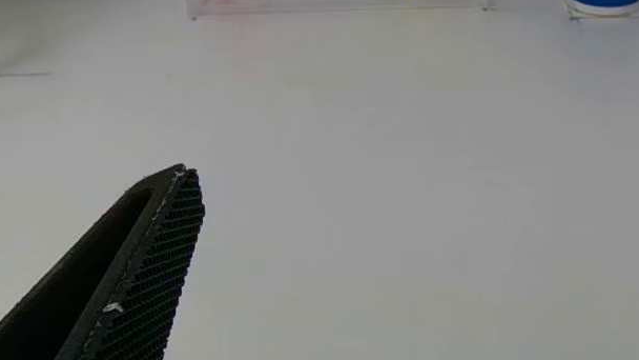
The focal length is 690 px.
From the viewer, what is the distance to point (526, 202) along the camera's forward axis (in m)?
0.336

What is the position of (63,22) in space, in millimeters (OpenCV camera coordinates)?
(-200, -124, 577)

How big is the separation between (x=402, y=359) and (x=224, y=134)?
0.654 ft

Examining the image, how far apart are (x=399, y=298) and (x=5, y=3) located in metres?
0.487

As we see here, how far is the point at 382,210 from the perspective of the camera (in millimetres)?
344

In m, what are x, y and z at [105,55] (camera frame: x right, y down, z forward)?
(-0.152, -0.089, 0.522)

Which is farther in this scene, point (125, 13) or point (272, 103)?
point (125, 13)

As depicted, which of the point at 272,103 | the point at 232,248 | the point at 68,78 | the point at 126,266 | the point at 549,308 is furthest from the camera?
the point at 68,78

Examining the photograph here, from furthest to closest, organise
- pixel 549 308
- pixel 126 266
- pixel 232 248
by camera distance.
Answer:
1. pixel 232 248
2. pixel 549 308
3. pixel 126 266

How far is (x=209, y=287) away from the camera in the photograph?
31.3cm

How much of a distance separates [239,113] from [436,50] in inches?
5.84

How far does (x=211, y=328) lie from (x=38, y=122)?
0.739 feet

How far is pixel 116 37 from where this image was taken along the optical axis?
1.789 ft

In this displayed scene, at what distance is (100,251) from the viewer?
0.104 m

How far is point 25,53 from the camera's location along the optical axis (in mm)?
537

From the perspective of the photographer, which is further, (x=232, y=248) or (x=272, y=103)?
(x=272, y=103)

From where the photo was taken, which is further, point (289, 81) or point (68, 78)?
point (68, 78)

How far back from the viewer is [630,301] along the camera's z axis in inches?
10.89

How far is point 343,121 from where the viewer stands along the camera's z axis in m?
0.415

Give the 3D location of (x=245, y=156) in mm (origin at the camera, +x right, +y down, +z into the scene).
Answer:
(-40, -13, 396)

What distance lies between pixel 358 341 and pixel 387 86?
213 mm

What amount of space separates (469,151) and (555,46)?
145 millimetres

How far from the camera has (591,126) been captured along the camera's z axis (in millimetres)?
385
